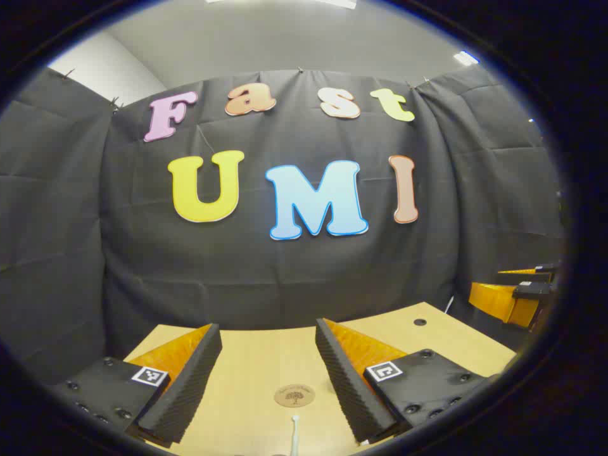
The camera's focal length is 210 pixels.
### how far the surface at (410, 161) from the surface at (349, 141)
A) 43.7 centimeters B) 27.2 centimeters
B)

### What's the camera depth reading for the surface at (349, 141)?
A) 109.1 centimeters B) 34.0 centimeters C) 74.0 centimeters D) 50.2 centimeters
C)

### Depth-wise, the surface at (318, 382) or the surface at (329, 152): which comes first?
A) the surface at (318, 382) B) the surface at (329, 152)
A)

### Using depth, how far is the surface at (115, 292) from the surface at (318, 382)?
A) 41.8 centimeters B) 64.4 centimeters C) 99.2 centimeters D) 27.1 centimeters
C)

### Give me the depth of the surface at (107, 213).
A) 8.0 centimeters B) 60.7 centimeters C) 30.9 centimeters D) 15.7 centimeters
B)

